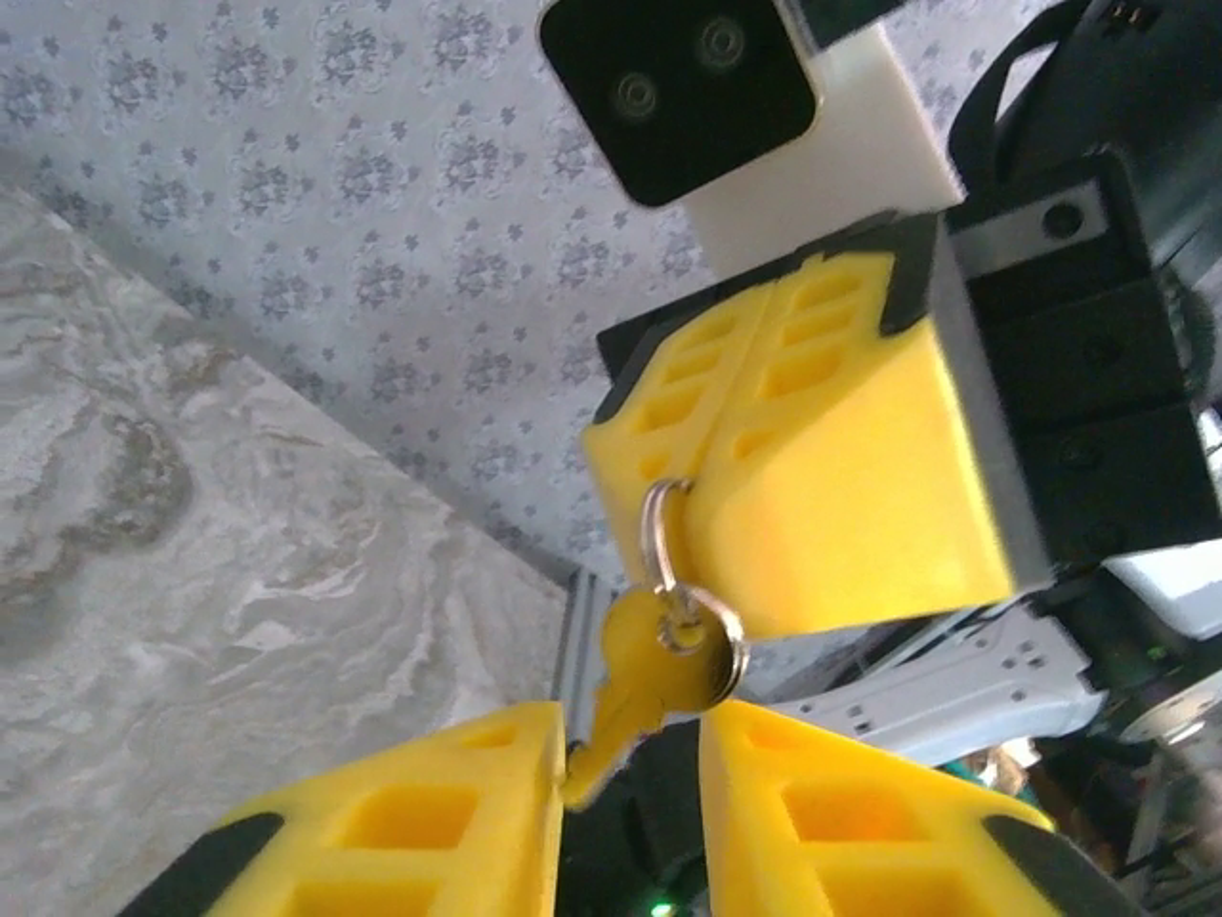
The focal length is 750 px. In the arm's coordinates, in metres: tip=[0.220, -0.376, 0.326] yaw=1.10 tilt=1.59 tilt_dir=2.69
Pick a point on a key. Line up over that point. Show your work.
Key: at (652, 682)
Spot straight below the gripper: (622, 736)
Error right in the image: about -0.009 m, after correcting for the viewing angle (in raw pixels, the point is right of the landing spot)
Error up in the image: about -0.009 m, after correcting for the viewing angle (in raw pixels, the point is above the landing spot)
Image right, in the arm's axes = (cos(yaw), sin(yaw)) = (cos(1.10), sin(1.10)) = (0.454, 0.891)
Image up, in the arm's axes = (-sin(yaw), cos(yaw)) = (-0.891, 0.454)
Move = error right * image right + error up * image up = -0.009 * (0.454, 0.891) + (-0.009) * (-0.891, 0.454) = (0.004, -0.012) m
Goal = tip + move = (0.220, -0.376) + (0.004, -0.012) = (0.224, -0.388) m
Distance to move = sqrt(0.004^2 + (-0.012)^2) = 0.013 m
Lined up already (within 0.02 m)? 0.013 < 0.02, so yes
